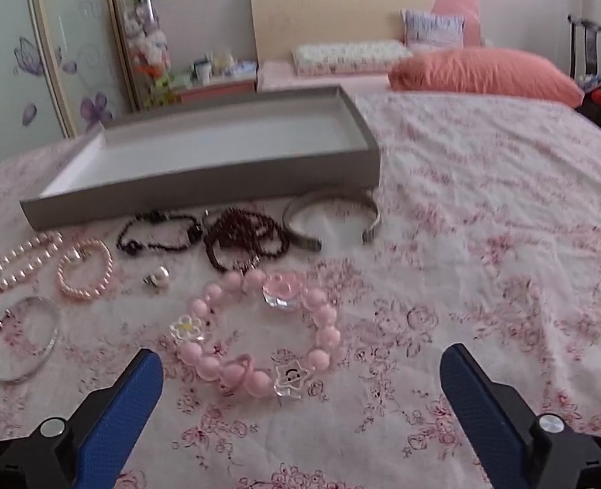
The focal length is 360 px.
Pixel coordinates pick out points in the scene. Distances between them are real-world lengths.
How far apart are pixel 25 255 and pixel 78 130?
1.620 m

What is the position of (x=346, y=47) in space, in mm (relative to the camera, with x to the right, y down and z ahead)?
(268, -1154, 1879)

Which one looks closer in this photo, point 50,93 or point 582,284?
point 582,284

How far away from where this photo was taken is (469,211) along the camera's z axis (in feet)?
0.818

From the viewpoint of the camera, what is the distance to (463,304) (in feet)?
0.598

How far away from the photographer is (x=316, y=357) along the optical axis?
0.514 ft

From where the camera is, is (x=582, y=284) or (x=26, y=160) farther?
(x=26, y=160)

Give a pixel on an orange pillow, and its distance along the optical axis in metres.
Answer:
(479, 72), 1.048 metres

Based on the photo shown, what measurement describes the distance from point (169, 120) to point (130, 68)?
2.008 meters

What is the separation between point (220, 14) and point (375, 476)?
2.414 metres

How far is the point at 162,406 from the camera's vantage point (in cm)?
15.0

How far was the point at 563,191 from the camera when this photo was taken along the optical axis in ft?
0.860

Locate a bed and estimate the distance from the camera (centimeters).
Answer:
(362, 57), 169.2 centimeters

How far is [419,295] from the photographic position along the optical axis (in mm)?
192

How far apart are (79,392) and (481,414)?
18.4 centimetres

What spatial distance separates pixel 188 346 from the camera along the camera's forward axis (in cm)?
16.6

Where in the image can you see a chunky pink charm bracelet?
(260,338)

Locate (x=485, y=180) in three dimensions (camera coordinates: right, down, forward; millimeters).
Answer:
(161, -56, 282)

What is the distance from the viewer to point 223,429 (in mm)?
140
